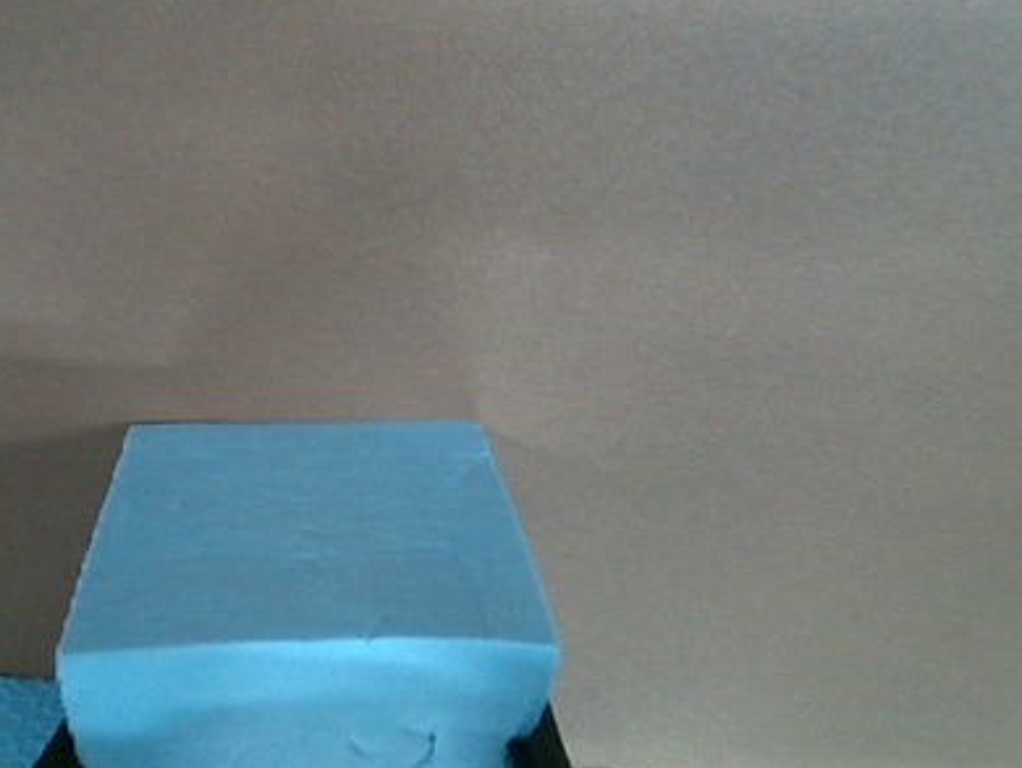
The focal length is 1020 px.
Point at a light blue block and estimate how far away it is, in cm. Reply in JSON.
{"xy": [307, 643], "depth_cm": 12.2}
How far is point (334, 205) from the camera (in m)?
0.158
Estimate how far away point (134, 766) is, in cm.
12.5
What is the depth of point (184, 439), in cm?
16.8
